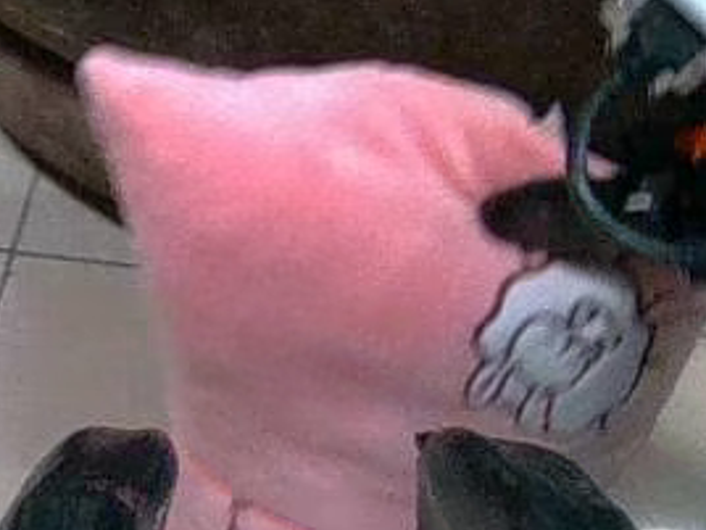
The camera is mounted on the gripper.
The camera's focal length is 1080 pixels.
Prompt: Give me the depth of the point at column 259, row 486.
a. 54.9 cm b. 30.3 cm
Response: a

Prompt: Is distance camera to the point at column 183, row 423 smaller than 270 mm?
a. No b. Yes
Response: a

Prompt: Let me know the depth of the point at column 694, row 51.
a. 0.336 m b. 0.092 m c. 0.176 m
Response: a

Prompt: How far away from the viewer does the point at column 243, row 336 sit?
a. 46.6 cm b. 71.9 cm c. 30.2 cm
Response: a

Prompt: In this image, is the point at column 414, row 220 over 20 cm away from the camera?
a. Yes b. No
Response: a

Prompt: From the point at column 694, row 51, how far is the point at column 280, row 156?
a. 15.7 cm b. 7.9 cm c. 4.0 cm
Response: a

